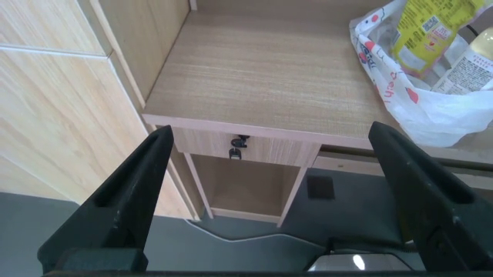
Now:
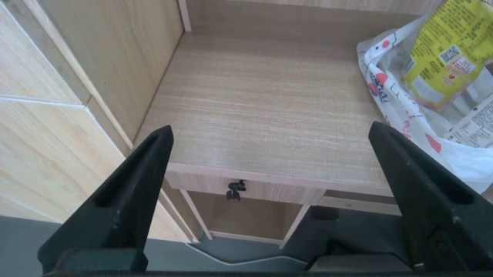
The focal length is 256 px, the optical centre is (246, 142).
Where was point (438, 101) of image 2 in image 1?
[421, 68]
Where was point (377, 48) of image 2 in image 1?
[366, 21]
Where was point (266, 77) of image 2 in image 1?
[266, 49]
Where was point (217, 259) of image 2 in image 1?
[217, 236]
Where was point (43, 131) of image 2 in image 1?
[67, 88]
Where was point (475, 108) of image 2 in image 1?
[450, 68]
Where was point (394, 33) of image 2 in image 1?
[382, 8]
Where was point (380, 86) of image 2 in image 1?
[368, 54]
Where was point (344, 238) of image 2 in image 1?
[340, 218]
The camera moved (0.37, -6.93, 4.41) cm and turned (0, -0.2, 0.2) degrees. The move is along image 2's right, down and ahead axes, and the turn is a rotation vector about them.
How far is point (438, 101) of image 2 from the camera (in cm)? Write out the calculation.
In image 1: (421, 68)
Lens distortion: small
Corrected for the turn = (421, 68) rotated by (0, 0.2, -0.2) degrees = (422, 67)
Shift in y = 67 - 101 = -34 px
Pixels from centre = 67 - 142 = -75 px
Depth = (focal length · move down - pixels from centre · move ahead) / shift = (256 · (-6.93) - (-75) · 4.41) / (-34) = (-1774.08 - (-330.75)) / (-34) = -1443.33 / (-34) = 42.5 cm
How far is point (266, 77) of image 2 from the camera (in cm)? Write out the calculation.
In image 1: (266, 49)
Lens distortion: small
Corrected for the turn = (266, 49) rotated by (0, 0.2, -0.2) degrees = (267, 49)
Shift in y = 49 - 77 = -28 px
Pixels from centre = 49 - 142 = -93 px
Depth = (focal length · move down - pixels from centre · move ahead) / shift = (256 · (-6.93) - (-93) · 4.41) / (-28) = (-1774.08 - (-410.13)) / (-28) = -1363.95 / (-28) = 48.7 cm
